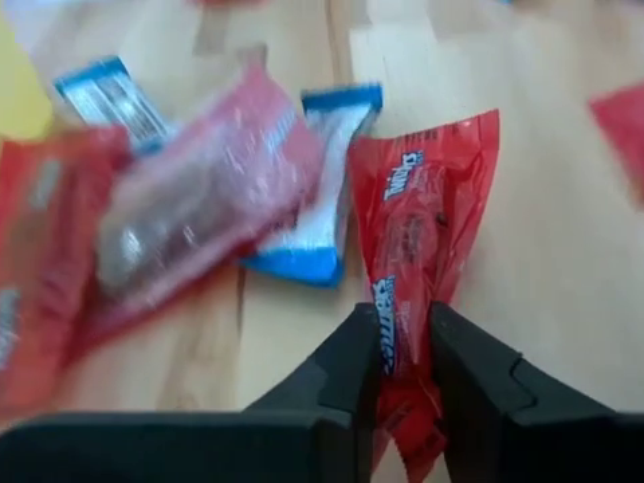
From the lens, the red packet at x=419, y=230 is about 4.3 inches away.
Judging by eye, the point at x=211, y=346 is 5.2 inches from the camera.
The range from the camera to the point at x=361, y=290 is 5.3 inches.
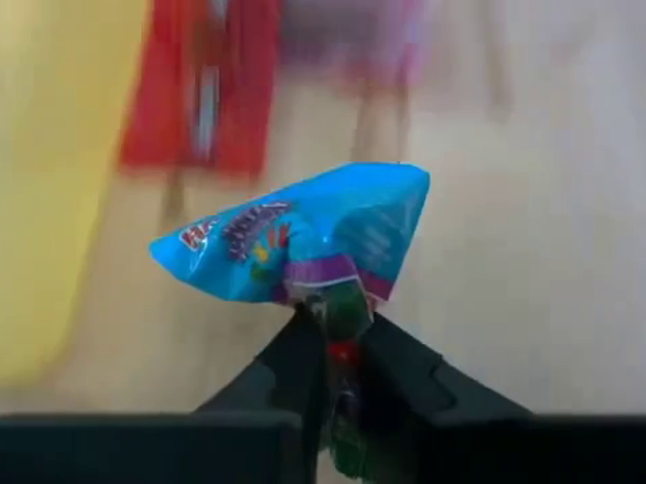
From the lens, the blue candy packet at x=299, y=242 is about 3.7 inches away.
Judging by eye, the point at x=407, y=301 is 5.7 inches from the camera.
The range from the camera to the point at x=246, y=92 is 6.4 inches.
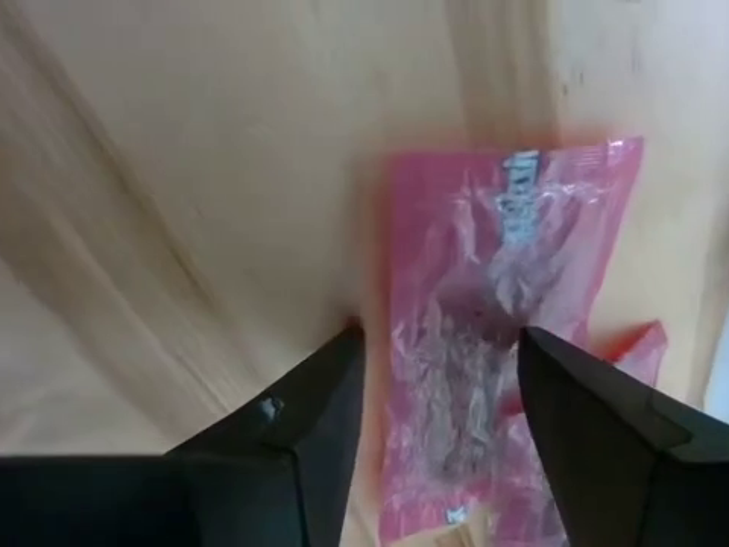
From the lens, the flat pink shiny candy packet at x=508, y=289 is about 4.2 inches away.
Judging by eye, the point at x=703, y=240 is 4.9 inches from the camera.
The range from the camera to the point at x=196, y=348 is 3.9 inches.
